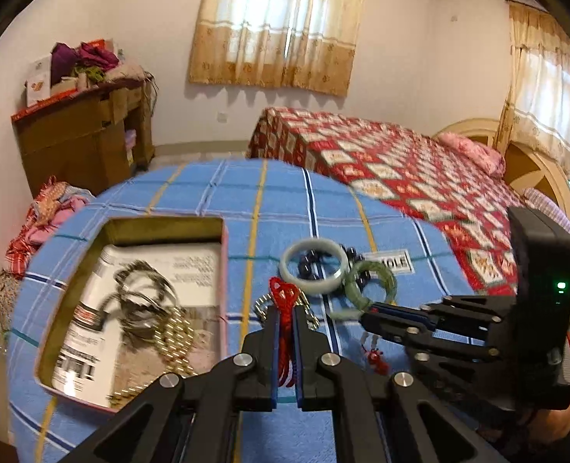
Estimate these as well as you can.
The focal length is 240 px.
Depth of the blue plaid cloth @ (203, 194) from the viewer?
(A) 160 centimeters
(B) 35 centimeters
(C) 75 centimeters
(B)

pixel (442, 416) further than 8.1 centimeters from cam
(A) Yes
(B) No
(B)

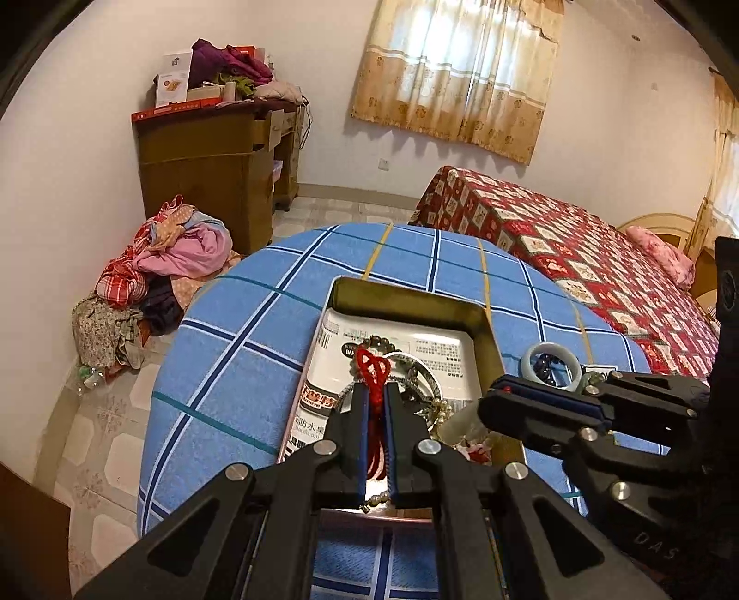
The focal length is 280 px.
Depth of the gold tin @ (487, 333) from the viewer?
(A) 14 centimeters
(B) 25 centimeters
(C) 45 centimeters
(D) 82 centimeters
(B)

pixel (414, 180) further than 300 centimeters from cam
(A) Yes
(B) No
(B)

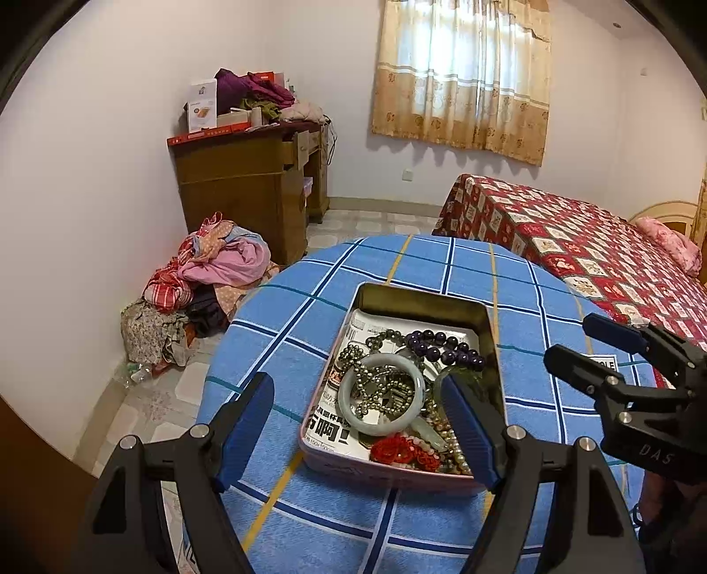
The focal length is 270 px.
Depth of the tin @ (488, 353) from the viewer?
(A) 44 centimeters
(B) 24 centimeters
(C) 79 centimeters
(B)

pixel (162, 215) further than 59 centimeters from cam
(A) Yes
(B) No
(A)

